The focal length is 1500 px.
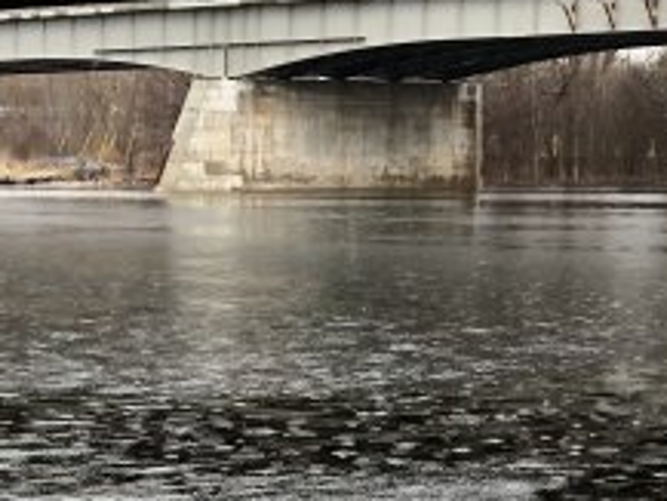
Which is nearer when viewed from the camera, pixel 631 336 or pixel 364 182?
pixel 631 336

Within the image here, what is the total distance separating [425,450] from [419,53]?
52.3 metres

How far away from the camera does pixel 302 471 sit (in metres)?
7.44

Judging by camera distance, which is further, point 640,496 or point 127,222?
point 127,222

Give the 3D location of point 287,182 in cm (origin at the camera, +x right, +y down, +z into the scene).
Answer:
(-192, -274, 6186)

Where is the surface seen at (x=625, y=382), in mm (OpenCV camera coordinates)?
(2021, 928, 10641)

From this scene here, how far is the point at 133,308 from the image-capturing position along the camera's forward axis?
610 inches

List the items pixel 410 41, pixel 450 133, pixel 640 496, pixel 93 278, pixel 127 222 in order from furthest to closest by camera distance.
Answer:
pixel 450 133 > pixel 410 41 > pixel 127 222 > pixel 93 278 > pixel 640 496

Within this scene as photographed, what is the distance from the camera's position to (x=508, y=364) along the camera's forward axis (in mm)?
11558

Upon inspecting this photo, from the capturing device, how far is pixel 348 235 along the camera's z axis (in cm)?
3170

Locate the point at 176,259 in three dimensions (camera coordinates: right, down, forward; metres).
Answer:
(-2.42, 0.14, 23.10)

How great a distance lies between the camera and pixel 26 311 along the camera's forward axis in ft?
49.7

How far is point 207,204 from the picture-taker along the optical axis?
5212cm

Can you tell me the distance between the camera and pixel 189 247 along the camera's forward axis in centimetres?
2635

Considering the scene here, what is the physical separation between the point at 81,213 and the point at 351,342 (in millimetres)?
33032

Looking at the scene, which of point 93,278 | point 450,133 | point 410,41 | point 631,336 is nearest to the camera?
point 631,336

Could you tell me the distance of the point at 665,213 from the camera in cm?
4565

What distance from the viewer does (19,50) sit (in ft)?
209

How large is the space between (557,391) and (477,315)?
5042 millimetres

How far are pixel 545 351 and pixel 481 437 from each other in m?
3.93

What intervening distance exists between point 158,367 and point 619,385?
332 centimetres

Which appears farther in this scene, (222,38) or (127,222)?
(222,38)

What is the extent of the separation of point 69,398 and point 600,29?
47534 millimetres
